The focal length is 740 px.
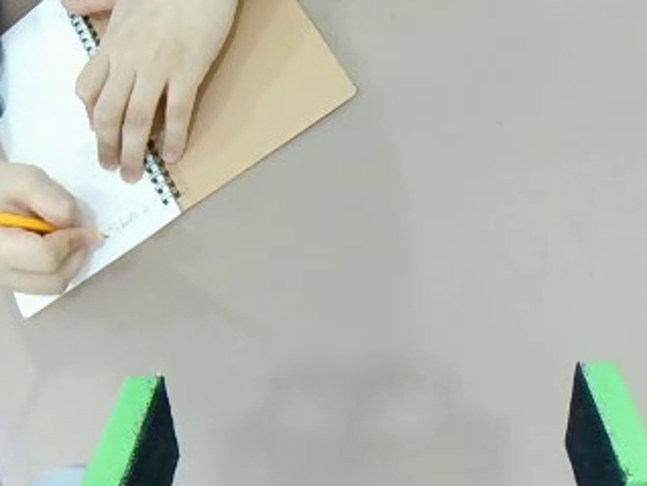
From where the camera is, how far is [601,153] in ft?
1.36

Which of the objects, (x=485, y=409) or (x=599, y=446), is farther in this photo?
(x=485, y=409)

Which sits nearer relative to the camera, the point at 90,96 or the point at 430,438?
the point at 430,438

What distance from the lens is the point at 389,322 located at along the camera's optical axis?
435mm

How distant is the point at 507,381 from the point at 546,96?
0.17 metres

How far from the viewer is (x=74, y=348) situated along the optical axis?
48.3 centimetres

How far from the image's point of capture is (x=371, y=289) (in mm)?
439

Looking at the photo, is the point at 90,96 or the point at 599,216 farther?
the point at 90,96

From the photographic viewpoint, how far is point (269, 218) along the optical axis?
459 mm

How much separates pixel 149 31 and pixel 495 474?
34.4 cm

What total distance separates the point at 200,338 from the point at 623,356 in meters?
0.26

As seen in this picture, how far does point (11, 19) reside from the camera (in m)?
0.53

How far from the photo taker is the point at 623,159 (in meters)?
0.41

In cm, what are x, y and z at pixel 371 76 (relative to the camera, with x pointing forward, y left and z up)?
(45.2, -3.0, 10.4)

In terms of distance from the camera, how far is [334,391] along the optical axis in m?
0.44

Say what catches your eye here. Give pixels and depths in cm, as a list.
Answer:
- tan spiral notebook (273, 57): 46.7 cm

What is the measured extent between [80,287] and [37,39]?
192mm

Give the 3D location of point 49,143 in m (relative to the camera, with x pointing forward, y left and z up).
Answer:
(0.500, 0.196, 0.068)
